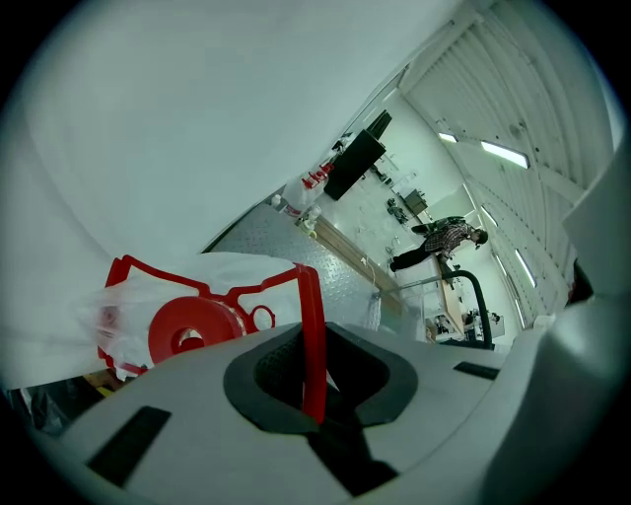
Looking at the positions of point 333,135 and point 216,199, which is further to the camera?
point 333,135

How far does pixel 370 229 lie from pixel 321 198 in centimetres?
111.6

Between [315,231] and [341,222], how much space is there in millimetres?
763

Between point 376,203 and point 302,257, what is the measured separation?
3399 millimetres

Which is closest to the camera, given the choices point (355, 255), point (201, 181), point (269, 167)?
point (201, 181)

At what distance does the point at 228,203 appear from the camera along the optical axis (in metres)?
0.58

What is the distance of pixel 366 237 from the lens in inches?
96.76

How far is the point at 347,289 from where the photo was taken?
96.8 cm

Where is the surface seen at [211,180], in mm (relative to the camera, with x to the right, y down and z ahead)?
(-316, -221, 379)

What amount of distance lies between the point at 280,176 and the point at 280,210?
1.090 ft

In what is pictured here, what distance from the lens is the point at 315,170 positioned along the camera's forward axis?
5.130ft

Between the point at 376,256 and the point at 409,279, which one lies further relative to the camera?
the point at 409,279

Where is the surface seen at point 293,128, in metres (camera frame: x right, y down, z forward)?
(-0.097, -0.563, 0.563)

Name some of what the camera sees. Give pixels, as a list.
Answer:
- red carry handle [314,345]
- red cap [192,331]

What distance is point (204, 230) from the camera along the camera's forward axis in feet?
1.77

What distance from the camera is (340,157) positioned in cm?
190.2

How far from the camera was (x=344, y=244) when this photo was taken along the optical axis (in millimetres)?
1802

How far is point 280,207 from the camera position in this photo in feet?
4.04
